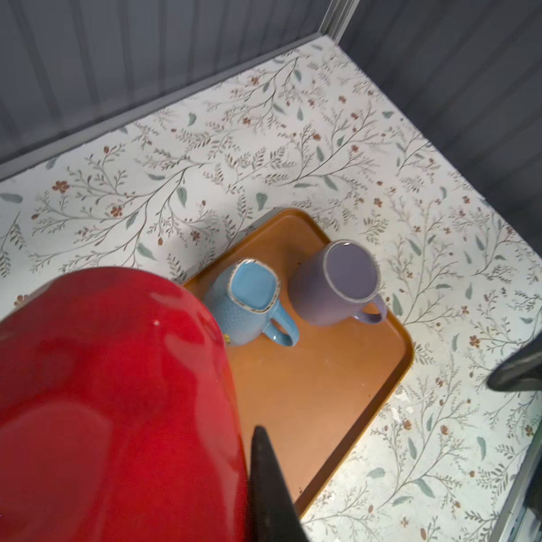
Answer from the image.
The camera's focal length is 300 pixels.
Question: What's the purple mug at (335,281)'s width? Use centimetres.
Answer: 10.9 centimetres

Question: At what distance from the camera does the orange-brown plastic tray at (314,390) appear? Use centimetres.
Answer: 38.1 centimetres

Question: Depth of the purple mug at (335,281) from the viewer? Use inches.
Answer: 13.4 inches

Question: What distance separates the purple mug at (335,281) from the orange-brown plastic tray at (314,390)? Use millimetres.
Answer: 136 millimetres

